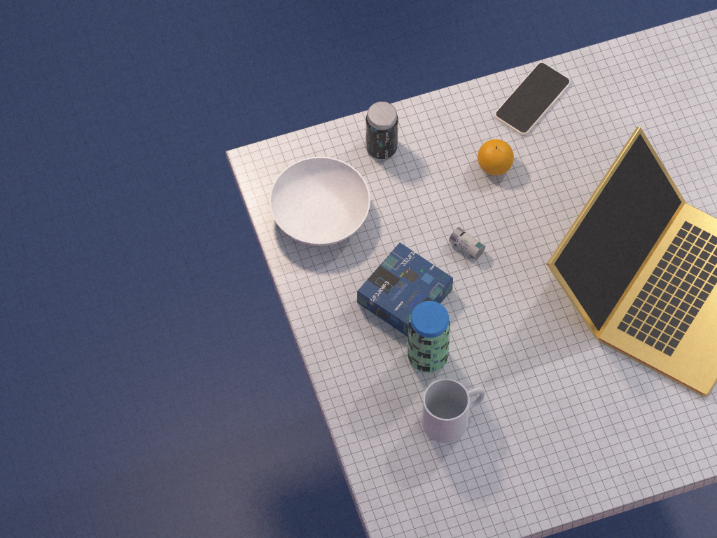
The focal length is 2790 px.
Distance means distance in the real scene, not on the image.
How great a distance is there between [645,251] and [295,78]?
4.828 ft

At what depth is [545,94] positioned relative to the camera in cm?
532.6

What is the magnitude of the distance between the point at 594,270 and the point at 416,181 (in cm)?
41.2

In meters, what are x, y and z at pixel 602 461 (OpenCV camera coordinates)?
(0.434, 0.343, 4.964)

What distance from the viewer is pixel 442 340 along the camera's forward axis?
4.949 m

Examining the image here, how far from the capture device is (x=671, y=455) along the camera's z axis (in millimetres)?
4970

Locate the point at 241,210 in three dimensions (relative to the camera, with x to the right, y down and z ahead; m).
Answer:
(-0.261, -0.130, 6.213)

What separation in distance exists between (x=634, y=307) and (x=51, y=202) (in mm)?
1650

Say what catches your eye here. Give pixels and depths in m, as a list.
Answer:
- laptop (645, 270): 5.138 m
- bowl (319, 200): 5.217 m

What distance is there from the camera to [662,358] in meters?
5.050

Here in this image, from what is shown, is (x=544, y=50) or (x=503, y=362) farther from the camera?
(x=544, y=50)

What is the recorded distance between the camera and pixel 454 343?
5.078 m

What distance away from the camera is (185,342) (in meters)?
6.053

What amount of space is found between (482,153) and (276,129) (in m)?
1.183

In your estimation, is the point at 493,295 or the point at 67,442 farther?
the point at 67,442

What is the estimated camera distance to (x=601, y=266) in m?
5.050

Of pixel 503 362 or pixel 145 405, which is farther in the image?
pixel 145 405

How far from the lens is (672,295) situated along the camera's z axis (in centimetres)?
511.1
